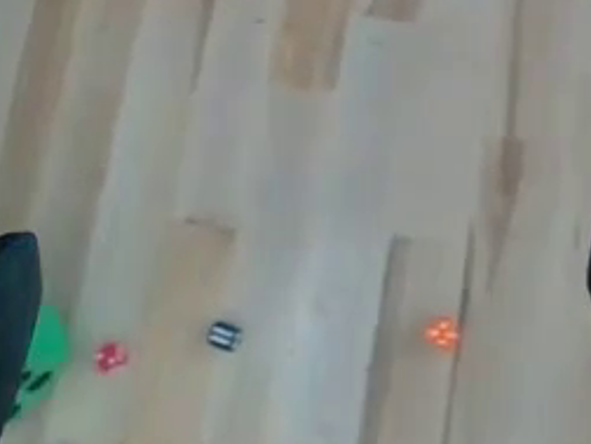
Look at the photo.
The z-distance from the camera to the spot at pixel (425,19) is 45.7 cm.
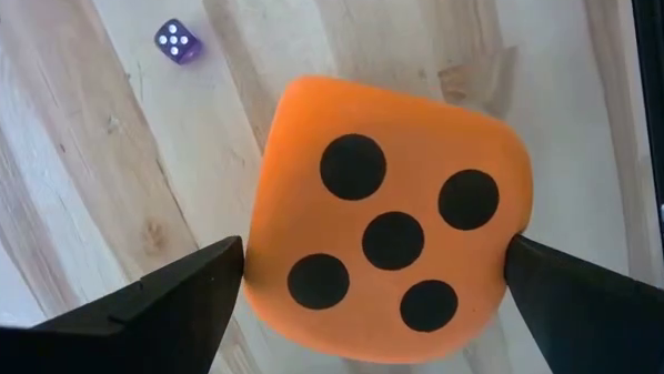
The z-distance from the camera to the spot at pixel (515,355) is 19.4 cm.
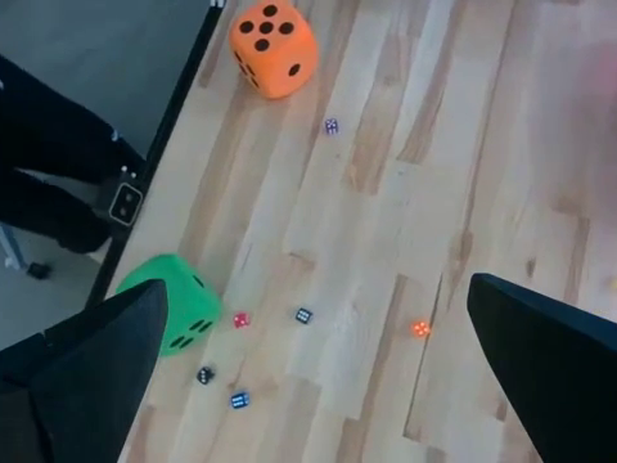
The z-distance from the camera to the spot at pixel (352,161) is 49.6 cm.
